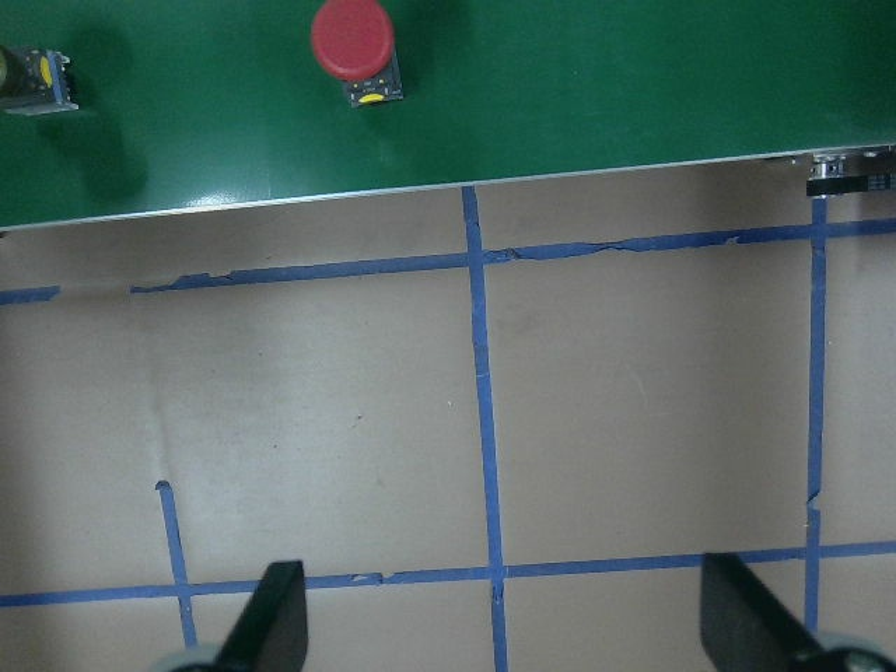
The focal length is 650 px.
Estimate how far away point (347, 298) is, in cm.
46.9
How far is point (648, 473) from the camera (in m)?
0.486
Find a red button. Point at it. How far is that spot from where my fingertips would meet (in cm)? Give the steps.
Where the fingertips would meet: pixel (498, 570), depth: about 16.0 cm
Red button: pixel (353, 38), depth: about 30.5 cm
Ahead = object depth - fingertip depth = 30.5 - 16.0 = 14.5 cm
Right of the fingertips: about -5.7 cm
Down from the fingertips: about -19.7 cm
Distance = sqrt(ahead^2 + right^2 + down^2) = sqrt(14.5^2 + (-5.7)^2 + (-19.7)^2) = 25.1 cm
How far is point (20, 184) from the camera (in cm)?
38.7
